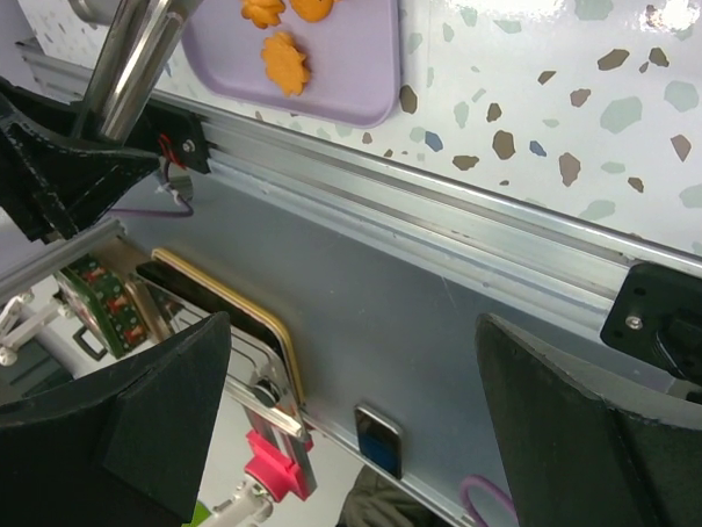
[request] Estimate how far from the lens the point at (667, 218) is. Give it in cm. Just the number.
[reply] 24.3
[request] What's the distance to the point at (456, 499) from the camera position (cm)? Just the number.
[reply] 61.6
[request] Estimate, in the real 3D scene, the distance from the point at (596, 500) to the point at (518, 296). Give it in cm. Just the number.
[reply] 27.6
